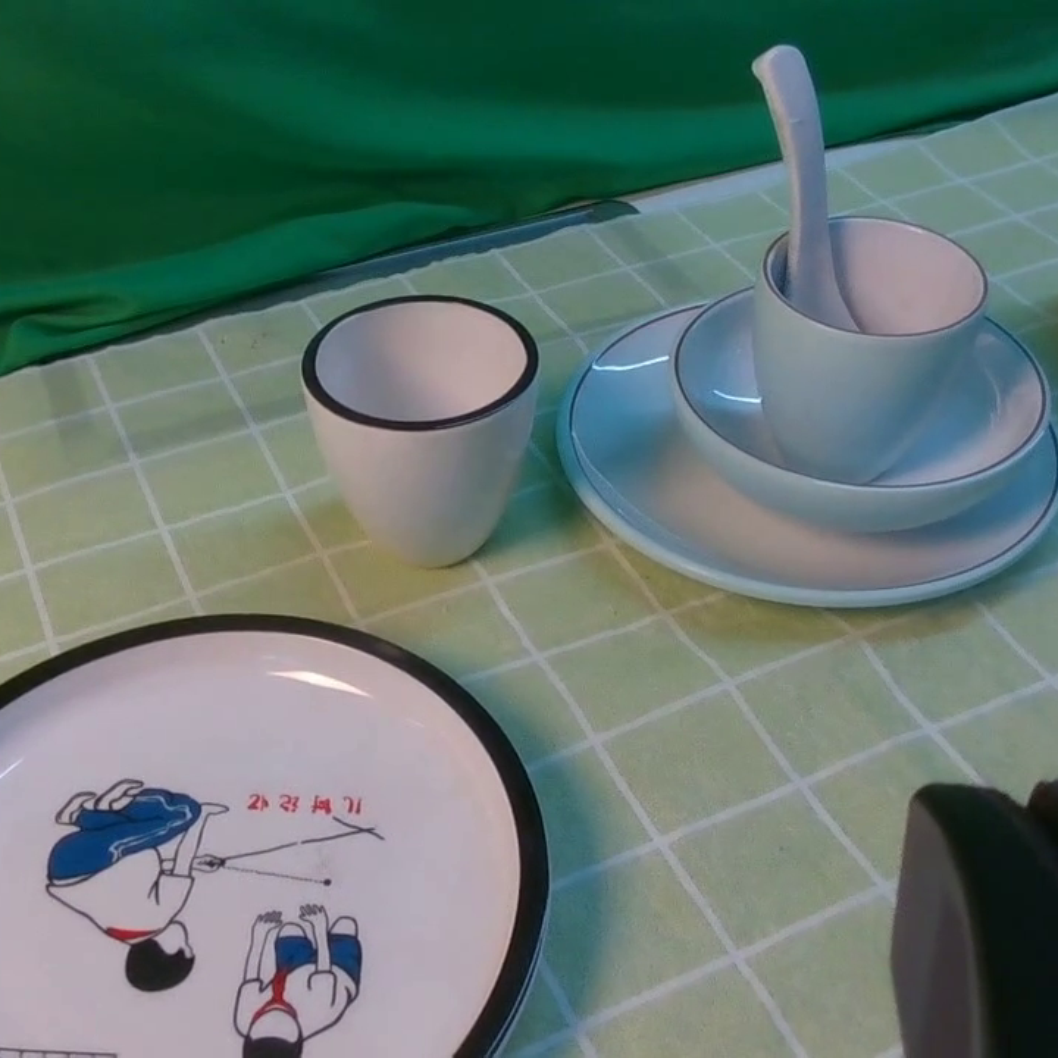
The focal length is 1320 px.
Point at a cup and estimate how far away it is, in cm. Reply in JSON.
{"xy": [419, 369], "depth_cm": 45.3}
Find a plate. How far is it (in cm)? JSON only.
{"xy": [197, 857], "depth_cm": 37.1}
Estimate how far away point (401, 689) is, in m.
0.399
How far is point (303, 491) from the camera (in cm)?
49.6
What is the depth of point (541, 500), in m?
0.488
